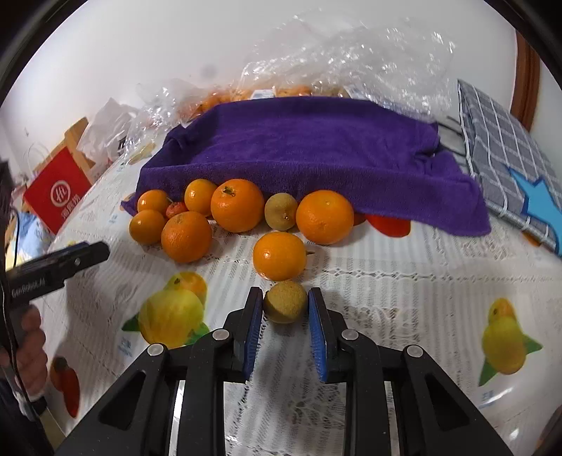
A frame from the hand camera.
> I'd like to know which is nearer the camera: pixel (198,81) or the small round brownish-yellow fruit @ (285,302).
small round brownish-yellow fruit @ (285,302)
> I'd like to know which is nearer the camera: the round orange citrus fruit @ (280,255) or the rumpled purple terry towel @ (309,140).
round orange citrus fruit
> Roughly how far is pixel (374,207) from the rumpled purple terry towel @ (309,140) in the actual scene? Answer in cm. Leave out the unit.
13.4
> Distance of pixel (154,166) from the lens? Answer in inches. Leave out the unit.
8.2
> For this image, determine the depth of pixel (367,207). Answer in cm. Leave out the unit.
16.2
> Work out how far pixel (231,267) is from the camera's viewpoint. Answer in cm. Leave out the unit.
15.2
